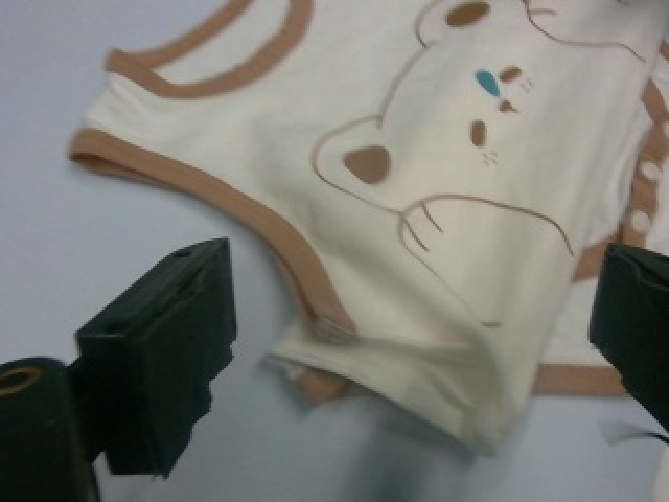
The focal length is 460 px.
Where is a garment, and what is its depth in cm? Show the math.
Pixel: (389, 128)
Edge pixels: (163, 48), (591, 233)
Size in the image = √((591 − 163)² + (233 − 48)²) = 466 px
Real size ≈ 22.1 cm
Distance from the camera = focal length × real size ÷ size in the image = 460 × 22.1 ÷ 466 = 21.8 cm
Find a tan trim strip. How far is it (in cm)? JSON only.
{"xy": [103, 151], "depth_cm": 18.8}
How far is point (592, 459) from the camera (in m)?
0.15
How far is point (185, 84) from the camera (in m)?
0.22
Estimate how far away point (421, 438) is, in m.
0.15
